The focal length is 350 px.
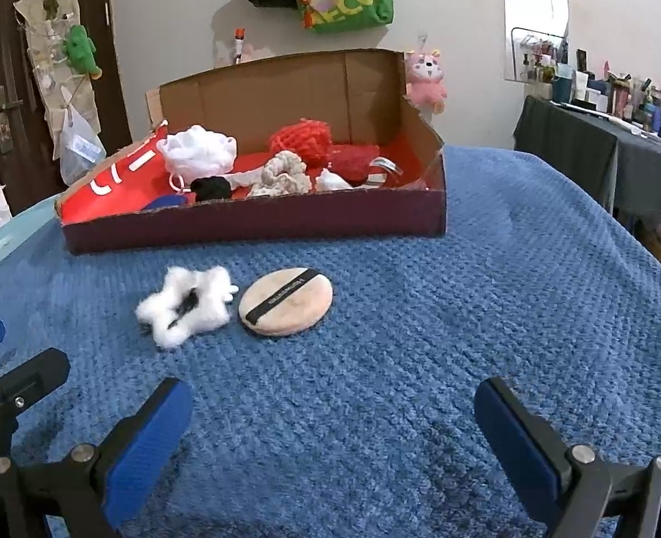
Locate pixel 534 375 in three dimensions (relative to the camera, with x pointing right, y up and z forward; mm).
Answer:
(98, -50, 138)

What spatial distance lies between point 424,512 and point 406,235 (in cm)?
19.4

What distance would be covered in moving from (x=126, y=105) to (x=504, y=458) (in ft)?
6.196

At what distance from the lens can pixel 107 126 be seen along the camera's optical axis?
1.265m

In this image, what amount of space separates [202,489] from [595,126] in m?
1.028

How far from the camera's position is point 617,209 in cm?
66.0

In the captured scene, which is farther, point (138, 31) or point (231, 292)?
point (138, 31)

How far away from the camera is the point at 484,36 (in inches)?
39.64

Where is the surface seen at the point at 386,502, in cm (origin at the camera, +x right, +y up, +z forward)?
(2.0, -8.3, 10.1)

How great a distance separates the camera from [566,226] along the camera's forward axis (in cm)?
25.2

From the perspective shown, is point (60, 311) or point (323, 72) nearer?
point (60, 311)

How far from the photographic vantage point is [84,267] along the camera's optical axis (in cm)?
26.1

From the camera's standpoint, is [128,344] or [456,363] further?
[128,344]

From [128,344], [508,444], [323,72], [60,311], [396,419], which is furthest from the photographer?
[323,72]

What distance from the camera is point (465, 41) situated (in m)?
1.037

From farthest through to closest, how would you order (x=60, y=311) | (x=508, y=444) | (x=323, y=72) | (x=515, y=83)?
(x=515, y=83) → (x=323, y=72) → (x=60, y=311) → (x=508, y=444)

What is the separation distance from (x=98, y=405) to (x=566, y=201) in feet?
1.399

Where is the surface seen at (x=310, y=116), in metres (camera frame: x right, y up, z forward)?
(-0.028, 0.211, 0.444)

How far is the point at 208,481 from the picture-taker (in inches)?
4.42

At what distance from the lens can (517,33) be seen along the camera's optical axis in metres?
0.964

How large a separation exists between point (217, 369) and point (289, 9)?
1401 millimetres

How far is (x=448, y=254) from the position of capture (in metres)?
0.231

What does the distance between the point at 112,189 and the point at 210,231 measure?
0.198 m
